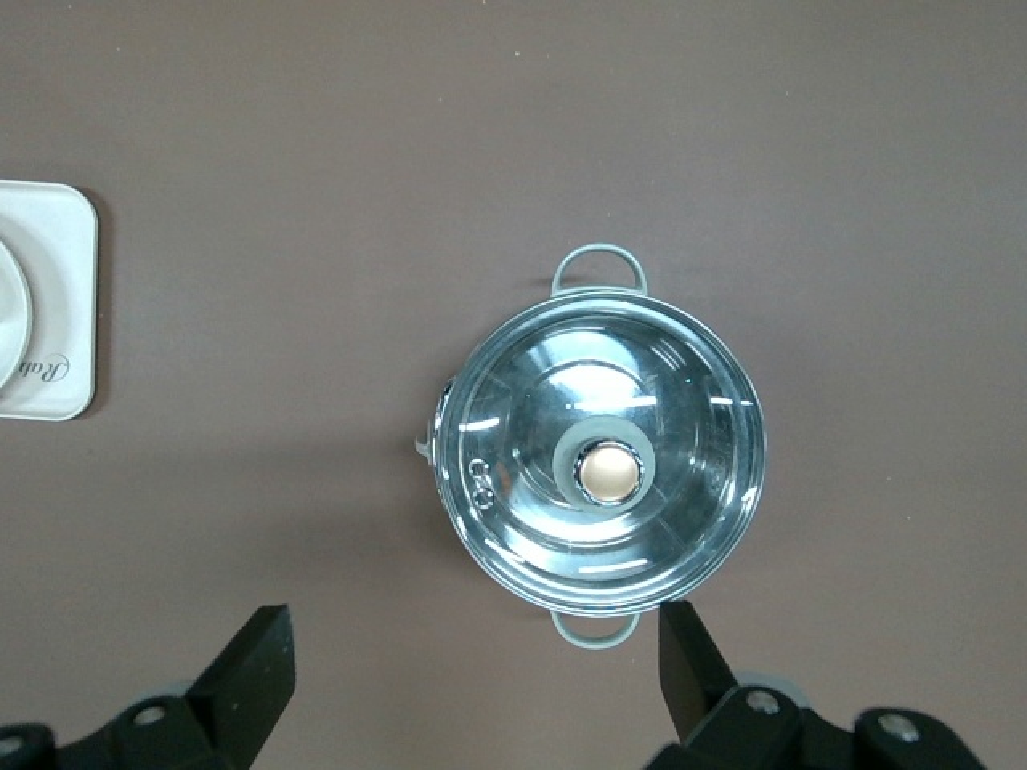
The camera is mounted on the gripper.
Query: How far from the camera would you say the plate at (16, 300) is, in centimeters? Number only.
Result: 58.2
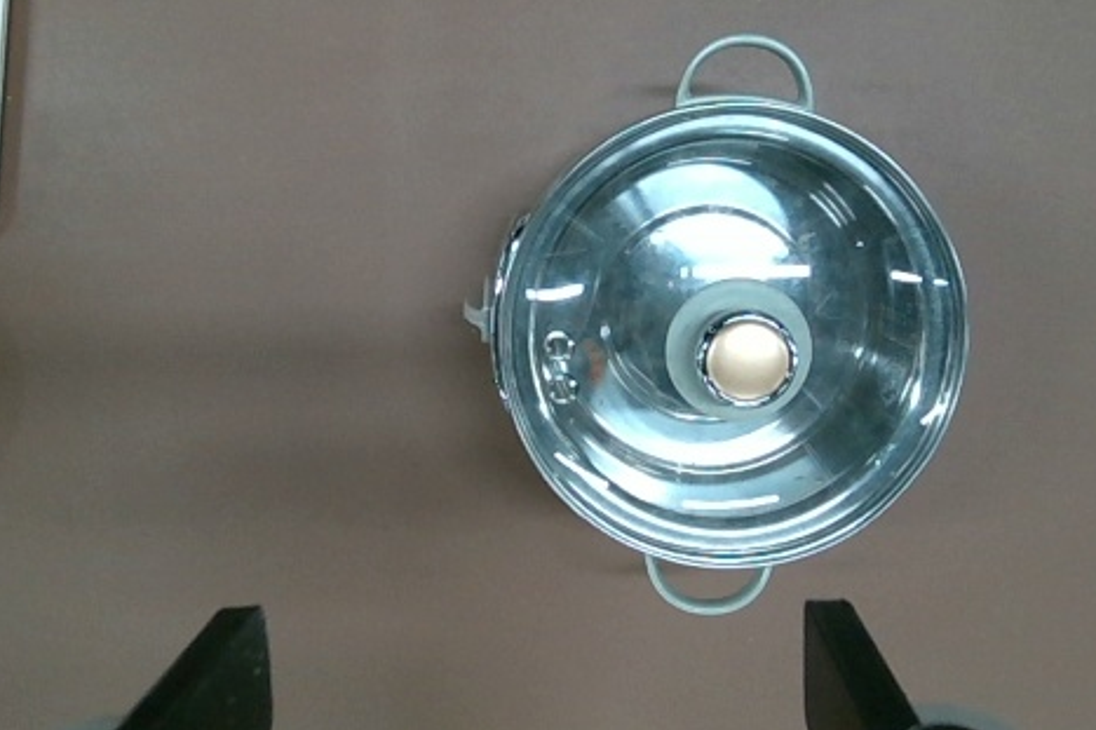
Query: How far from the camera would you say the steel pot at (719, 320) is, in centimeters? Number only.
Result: 43.1
